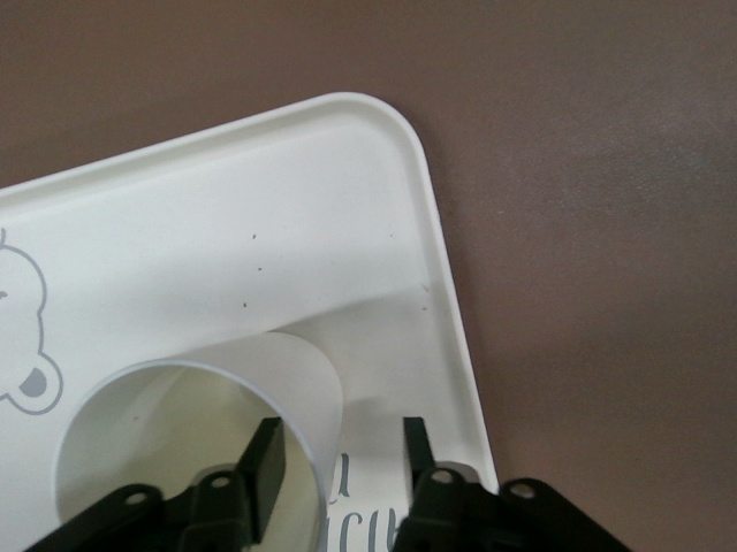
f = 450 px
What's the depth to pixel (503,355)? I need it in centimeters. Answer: It's roughly 18.7 cm from the lens.
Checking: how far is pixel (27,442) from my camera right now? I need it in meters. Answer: Its depth is about 0.217 m.
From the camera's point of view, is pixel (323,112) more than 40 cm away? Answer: No
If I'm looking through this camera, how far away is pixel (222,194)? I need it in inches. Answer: 7.6 in from the camera.
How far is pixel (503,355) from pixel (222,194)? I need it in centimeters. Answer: It comes to 13.8 cm.
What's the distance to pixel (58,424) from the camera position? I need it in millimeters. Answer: Roughly 214 mm.
